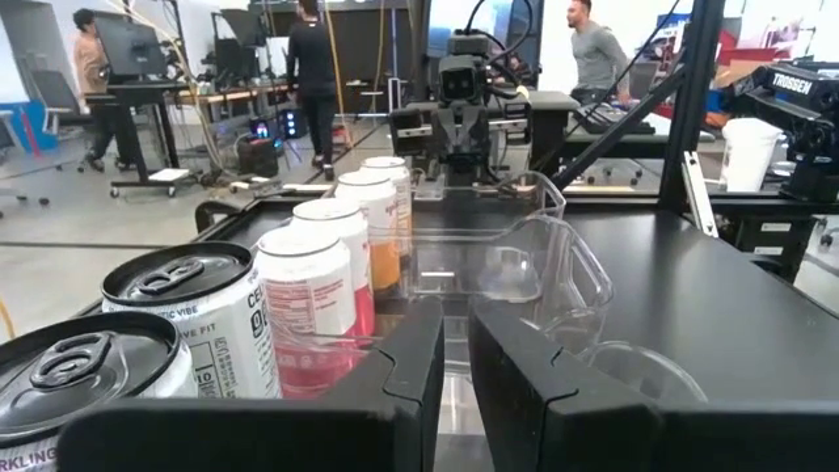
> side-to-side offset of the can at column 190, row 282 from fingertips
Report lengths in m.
left by 0.099 m
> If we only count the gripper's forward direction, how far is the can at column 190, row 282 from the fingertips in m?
0.049 m
